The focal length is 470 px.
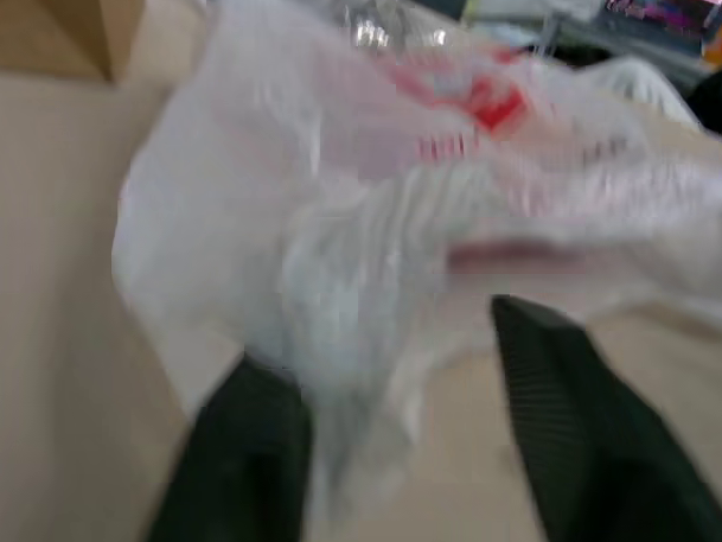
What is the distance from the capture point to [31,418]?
12.5 centimetres

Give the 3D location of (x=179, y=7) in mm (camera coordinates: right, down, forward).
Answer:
(-159, -231, 406)

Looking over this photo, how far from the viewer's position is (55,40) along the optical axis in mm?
273

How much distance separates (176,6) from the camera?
1.327ft

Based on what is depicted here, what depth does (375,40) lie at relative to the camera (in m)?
0.407

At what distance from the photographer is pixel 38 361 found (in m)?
0.135

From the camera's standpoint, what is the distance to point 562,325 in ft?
0.264

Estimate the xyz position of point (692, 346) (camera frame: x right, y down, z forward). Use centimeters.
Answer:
(15.6, 3.6, 21.8)

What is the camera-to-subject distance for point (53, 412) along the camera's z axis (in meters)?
0.127

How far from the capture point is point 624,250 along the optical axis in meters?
0.247

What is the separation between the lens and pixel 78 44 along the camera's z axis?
0.277 meters

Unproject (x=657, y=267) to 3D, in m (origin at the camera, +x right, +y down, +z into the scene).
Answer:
(0.158, -0.002, 0.248)
